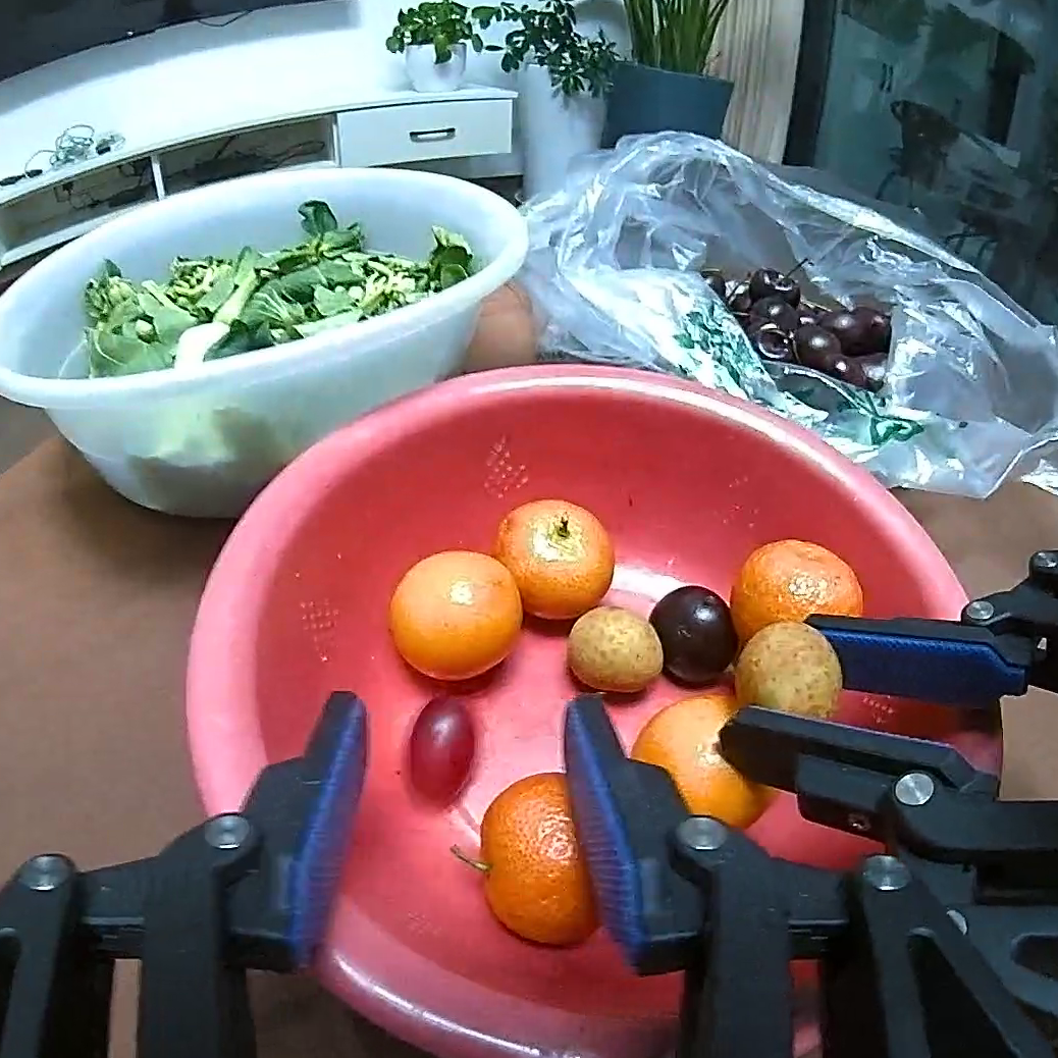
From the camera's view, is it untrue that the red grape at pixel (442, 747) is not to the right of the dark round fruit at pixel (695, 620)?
no
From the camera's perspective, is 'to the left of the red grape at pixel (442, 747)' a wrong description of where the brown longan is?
yes
